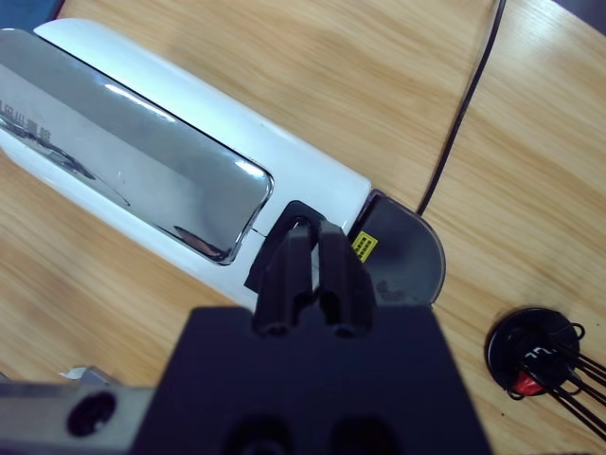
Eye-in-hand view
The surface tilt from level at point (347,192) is 36°.
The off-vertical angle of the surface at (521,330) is 85°.
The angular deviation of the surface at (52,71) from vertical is 76°.
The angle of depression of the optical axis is 84°.
